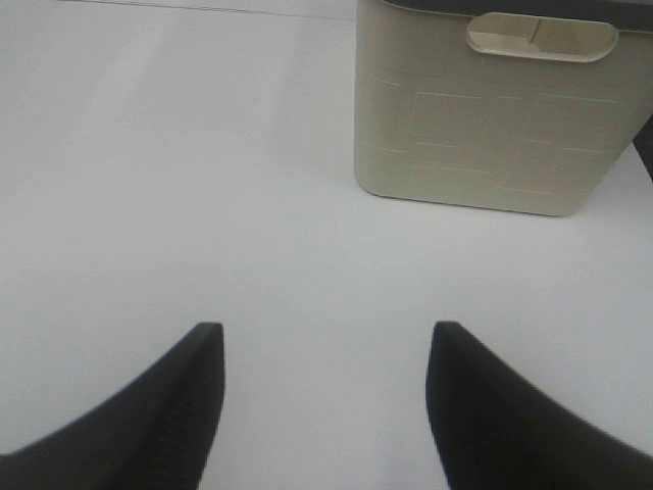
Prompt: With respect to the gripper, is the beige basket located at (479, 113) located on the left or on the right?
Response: Right.

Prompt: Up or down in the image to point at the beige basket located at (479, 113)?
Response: Up.

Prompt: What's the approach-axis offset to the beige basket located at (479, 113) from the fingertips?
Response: Around 28.0 centimetres.

